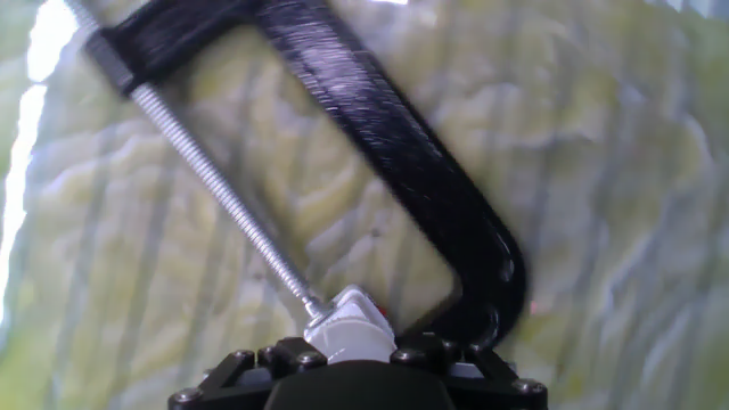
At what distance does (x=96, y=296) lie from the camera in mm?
332

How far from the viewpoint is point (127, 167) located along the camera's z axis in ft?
1.083

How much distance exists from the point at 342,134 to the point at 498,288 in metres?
0.140

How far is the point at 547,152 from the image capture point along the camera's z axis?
340mm

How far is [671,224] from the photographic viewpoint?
1.129 feet

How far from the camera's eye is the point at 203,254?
0.334 m

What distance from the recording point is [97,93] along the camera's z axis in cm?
32.8

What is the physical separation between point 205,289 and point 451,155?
0.593 feet

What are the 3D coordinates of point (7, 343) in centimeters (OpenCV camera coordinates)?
(-23.2, 9.2, 33.1)

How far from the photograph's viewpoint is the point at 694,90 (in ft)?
1.124

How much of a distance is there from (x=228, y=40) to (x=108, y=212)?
134mm

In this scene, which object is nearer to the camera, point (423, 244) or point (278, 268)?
point (278, 268)

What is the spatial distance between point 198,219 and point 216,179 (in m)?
0.038

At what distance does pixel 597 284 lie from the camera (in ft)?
1.126

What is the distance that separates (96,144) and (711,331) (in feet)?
1.387

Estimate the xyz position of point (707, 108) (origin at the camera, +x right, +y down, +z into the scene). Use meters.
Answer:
(0.226, -0.061, 0.343)

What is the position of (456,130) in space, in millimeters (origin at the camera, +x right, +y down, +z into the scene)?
(58, -46, 337)

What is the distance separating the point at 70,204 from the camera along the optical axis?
1.081 feet

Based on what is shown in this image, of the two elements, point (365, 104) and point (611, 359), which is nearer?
point (365, 104)

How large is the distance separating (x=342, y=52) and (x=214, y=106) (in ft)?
0.291
